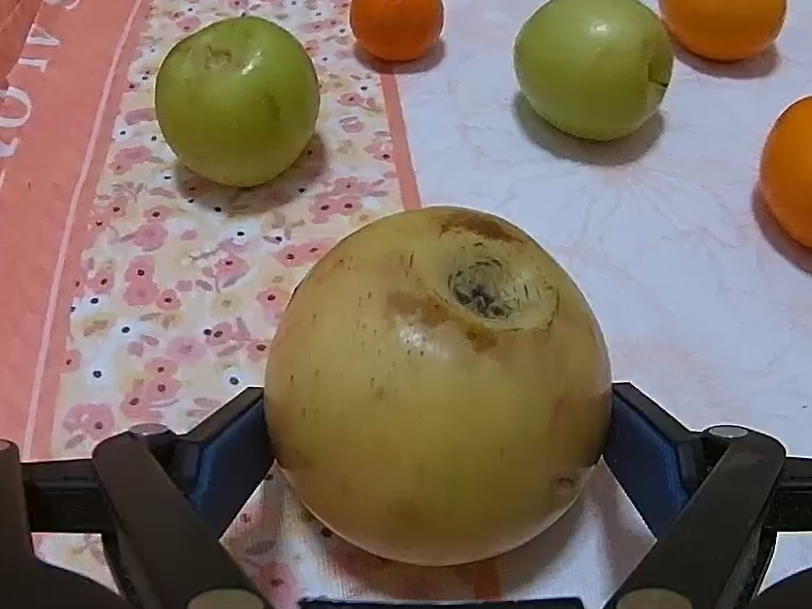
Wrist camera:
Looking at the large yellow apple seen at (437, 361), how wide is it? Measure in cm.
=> 6.3 centimetres
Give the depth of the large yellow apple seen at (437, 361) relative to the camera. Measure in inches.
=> 4.4 inches
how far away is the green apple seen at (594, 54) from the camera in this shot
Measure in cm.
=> 22.6 centimetres
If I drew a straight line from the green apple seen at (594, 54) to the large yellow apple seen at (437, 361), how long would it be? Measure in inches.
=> 5.8 inches
